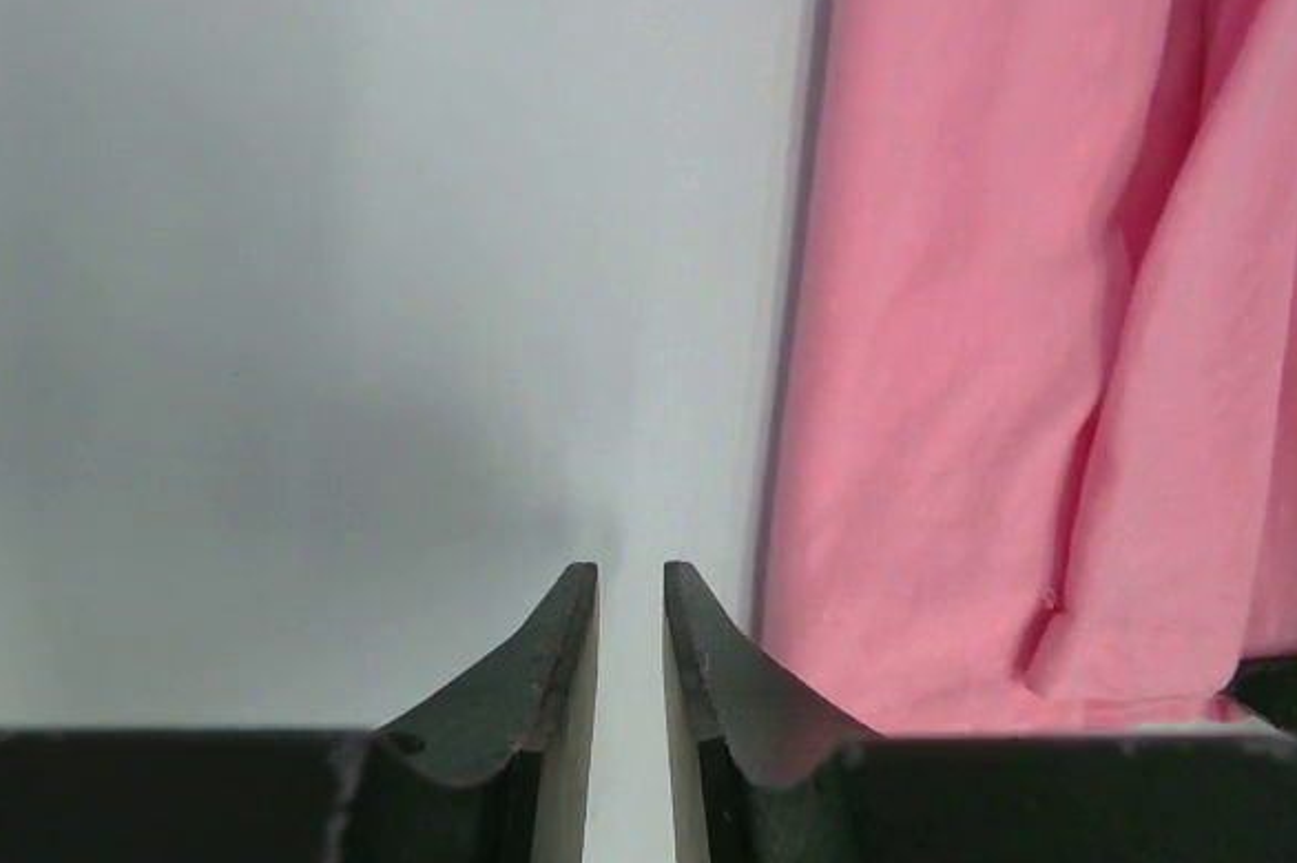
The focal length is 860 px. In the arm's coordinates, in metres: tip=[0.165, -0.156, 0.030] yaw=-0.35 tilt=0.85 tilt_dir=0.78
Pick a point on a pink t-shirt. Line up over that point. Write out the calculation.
Pink t-shirt: pixel (983, 344)
Where the gripper would land: (566, 546)
Gap right in the image ≈ 0.099 m
Gap up in the image ≈ 0.040 m
Image right, in the arm's axes = (cos(yaw), sin(yaw)) = (cos(-0.35), sin(-0.35)) = (0.939, -0.343)
Image up, in the arm's axes = (-sin(yaw), cos(yaw)) = (0.343, 0.939)
Move = gap right · image right + gap up · image up = 0.099 · (0.939, -0.343) + 0.040 · (0.343, 0.939) = (0.107, 0.004) m
Goal = tip + move = (0.165, -0.156) + (0.107, 0.004) = (0.272, -0.152) m
Length of the move = √(0.107² + 0.004²) = 0.107 m
Lined up already (within 0.02 m)? 0.107 ≥ 0.02, so no
